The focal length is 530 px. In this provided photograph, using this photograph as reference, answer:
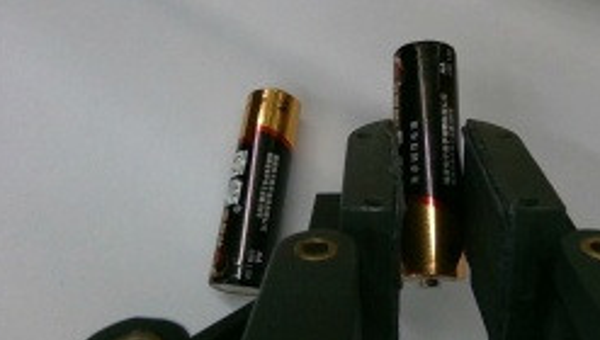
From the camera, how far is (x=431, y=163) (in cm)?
9.1

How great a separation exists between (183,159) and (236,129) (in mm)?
16

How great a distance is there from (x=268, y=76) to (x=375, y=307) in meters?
0.09

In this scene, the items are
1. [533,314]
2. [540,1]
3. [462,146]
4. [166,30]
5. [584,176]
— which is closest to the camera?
[533,314]

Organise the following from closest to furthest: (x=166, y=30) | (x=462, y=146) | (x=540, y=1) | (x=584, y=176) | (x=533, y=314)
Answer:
(x=533, y=314), (x=462, y=146), (x=584, y=176), (x=540, y=1), (x=166, y=30)

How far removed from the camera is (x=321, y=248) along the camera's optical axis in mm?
72

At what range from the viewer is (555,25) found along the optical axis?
0.459 ft

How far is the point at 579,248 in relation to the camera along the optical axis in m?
0.07

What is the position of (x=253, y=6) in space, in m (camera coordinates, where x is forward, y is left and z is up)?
(0.162, 0.014, 0.050)

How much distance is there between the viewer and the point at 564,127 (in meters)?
0.13

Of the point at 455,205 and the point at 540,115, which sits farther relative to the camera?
the point at 540,115

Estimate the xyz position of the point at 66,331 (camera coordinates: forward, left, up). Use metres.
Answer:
(0.135, 0.053, -0.037)

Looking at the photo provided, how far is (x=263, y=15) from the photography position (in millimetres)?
160

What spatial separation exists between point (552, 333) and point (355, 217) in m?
0.03

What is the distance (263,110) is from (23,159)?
2.75 inches

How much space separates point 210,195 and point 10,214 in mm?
52

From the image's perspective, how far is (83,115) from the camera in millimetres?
158

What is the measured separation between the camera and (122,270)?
138mm

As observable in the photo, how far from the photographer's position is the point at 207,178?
0.470ft

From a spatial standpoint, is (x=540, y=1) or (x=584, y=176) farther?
(x=540, y=1)

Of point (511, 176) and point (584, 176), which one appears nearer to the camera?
point (511, 176)

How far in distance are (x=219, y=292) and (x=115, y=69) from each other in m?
0.07

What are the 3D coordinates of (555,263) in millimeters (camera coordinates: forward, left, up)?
(69, -35, -13)
